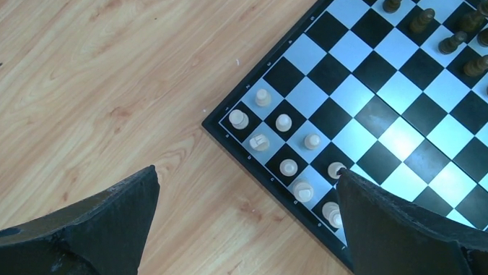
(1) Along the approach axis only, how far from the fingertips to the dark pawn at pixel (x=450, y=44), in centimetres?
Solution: about 17.2 cm
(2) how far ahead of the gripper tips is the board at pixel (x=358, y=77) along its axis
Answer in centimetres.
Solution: about 16.3 cm
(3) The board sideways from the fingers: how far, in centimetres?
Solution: right: 10.9 cm
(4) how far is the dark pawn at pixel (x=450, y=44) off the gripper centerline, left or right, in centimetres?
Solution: right: 18.9 cm
